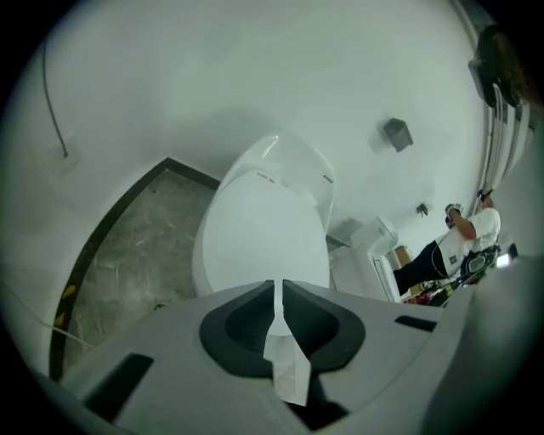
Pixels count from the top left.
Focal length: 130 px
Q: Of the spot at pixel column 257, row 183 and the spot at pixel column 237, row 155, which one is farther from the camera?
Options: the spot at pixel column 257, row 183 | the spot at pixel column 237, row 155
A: the spot at pixel column 237, row 155
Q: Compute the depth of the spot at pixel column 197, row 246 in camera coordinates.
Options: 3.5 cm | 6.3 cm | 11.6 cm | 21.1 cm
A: 21.1 cm
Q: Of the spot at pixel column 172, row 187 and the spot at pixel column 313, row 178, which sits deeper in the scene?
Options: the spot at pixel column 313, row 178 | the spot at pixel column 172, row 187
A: the spot at pixel column 172, row 187
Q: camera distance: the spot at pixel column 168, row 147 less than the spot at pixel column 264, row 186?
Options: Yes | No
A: No
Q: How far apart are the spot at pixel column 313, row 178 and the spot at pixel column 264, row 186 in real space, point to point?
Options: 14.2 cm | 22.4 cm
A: 22.4 cm
